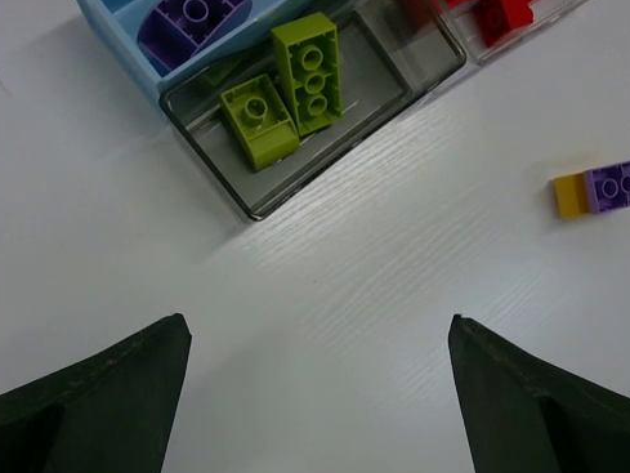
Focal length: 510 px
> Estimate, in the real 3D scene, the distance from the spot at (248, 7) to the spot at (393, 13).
My estimate is 105 mm.
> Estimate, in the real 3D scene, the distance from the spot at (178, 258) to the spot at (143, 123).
My estimate is 85 mm.
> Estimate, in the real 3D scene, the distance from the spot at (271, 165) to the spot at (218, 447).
My estimate is 183 mm.
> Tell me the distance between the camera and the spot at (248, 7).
Approximately 302 mm.
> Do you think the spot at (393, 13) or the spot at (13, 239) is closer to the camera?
The spot at (13, 239) is closest.
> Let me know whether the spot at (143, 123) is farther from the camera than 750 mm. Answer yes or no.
no
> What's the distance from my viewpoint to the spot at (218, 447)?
Approximately 315 mm.
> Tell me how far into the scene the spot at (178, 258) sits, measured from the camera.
The spot at (178, 258) sits about 317 mm away.
